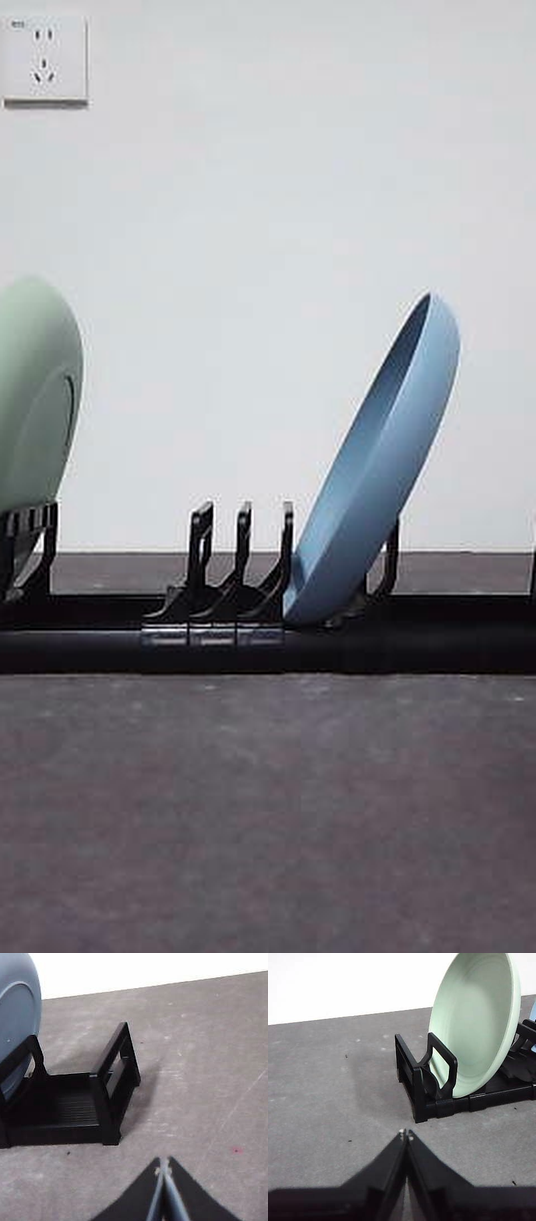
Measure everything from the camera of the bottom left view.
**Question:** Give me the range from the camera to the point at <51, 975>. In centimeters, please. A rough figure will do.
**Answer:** 81cm.

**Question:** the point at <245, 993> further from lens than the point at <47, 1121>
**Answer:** Yes.

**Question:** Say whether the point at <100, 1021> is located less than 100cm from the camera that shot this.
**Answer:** Yes.

